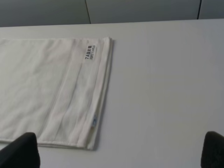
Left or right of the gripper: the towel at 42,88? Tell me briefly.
Easy: left.

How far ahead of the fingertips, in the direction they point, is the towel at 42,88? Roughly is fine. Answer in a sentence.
I'd say 37 centimeters.

